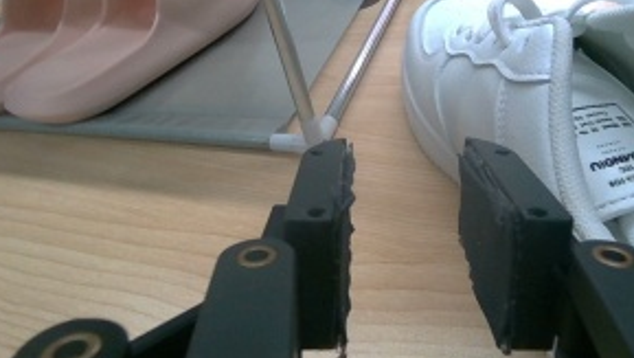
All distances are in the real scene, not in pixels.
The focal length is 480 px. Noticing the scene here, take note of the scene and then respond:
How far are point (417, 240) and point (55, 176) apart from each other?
0.821 feet

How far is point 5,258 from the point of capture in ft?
0.954

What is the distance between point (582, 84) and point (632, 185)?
51 mm

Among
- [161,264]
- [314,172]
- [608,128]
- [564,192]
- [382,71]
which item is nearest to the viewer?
[314,172]

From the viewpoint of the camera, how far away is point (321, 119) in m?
0.293

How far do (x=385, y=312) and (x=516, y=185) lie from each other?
13.8cm

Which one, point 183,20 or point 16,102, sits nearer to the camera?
point 16,102

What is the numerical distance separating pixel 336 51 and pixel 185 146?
0.448 feet

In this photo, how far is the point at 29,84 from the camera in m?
0.366

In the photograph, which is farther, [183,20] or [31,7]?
[31,7]

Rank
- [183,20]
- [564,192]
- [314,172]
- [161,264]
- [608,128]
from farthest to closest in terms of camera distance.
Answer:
[183,20]
[161,264]
[608,128]
[564,192]
[314,172]

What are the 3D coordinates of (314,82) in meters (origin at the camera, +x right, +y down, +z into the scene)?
(-0.001, -0.070, 0.346)

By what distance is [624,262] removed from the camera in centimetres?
6.5

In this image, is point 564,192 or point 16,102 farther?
point 16,102

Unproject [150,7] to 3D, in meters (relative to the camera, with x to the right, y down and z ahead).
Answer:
(-0.146, -0.151, 0.427)

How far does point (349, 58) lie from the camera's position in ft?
1.188

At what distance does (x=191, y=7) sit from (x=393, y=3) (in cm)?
17.0

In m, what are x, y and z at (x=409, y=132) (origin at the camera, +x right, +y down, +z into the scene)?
(0.056, -0.028, 0.285)

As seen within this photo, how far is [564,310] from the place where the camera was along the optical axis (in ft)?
0.236

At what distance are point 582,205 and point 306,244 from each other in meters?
0.079

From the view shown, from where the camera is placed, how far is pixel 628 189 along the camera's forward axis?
0.149 meters

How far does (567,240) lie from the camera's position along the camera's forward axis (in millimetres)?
72

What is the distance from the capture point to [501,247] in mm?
78
